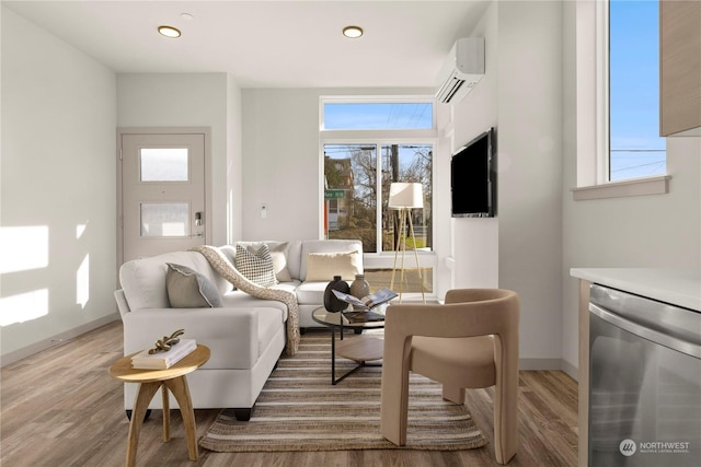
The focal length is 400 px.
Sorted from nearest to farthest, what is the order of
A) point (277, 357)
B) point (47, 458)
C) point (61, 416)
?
point (47, 458) → point (61, 416) → point (277, 357)

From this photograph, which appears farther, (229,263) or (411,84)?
(411,84)

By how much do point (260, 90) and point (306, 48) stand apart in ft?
4.39

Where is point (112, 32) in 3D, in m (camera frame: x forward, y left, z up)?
(3.55, 2.14, 1.81)

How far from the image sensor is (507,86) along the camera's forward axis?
2824 mm

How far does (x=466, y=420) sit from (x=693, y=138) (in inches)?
65.9

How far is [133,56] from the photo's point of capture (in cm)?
407

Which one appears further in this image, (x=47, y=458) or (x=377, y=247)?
(x=377, y=247)

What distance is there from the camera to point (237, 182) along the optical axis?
15.9 ft

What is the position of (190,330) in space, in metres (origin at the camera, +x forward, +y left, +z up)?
(2.02, 0.82, -0.50)

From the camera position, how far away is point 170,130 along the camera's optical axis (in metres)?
4.53

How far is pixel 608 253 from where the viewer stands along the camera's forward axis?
2273 millimetres

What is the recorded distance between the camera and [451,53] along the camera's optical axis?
129 inches

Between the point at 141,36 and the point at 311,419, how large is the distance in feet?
11.9

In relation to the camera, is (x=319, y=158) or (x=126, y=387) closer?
(x=126, y=387)

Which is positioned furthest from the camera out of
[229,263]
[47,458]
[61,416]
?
[229,263]

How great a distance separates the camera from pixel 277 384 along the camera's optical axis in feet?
8.35

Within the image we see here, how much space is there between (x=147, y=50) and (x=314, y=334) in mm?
3250

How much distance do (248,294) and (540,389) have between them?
7.55ft

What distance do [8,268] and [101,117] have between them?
1.93m

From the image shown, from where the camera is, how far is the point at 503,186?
2.83 m

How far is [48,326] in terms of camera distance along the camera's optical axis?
3.47m

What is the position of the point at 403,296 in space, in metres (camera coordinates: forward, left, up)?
(5.01, -0.67, -0.80)
